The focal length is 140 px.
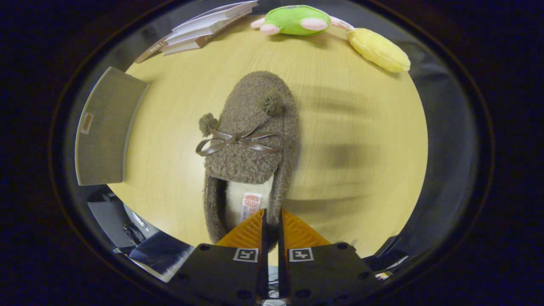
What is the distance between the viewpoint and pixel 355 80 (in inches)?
7.38

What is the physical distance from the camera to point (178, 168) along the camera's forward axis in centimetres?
18.6

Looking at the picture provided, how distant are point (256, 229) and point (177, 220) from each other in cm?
19.7

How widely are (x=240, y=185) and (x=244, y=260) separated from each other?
0.11 m

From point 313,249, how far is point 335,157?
5.93 inches

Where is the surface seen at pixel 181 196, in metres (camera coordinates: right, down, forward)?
(-0.157, 0.073, 0.187)

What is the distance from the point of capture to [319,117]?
0.612ft

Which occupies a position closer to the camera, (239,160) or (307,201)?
(239,160)

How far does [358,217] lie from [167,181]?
0.34 m

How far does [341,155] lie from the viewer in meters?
0.19

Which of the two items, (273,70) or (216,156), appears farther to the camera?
(273,70)

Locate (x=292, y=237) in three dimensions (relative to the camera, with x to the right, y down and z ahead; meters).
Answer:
(0.013, 0.069, 0.090)

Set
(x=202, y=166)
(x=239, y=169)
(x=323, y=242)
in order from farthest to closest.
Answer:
(x=202, y=166)
(x=239, y=169)
(x=323, y=242)

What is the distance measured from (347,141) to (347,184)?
0.07 metres

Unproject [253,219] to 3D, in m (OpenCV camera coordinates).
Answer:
(-0.021, 0.068, 0.121)

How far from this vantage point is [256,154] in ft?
0.40

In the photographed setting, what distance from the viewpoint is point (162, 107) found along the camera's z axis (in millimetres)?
188

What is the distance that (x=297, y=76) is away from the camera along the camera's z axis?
187mm

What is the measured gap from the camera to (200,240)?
18.7 cm

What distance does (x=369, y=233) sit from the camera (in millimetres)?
188

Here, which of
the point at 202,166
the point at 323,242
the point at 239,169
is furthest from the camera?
the point at 202,166

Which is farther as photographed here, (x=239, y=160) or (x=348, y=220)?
(x=348, y=220)

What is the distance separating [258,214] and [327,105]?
19.3 cm
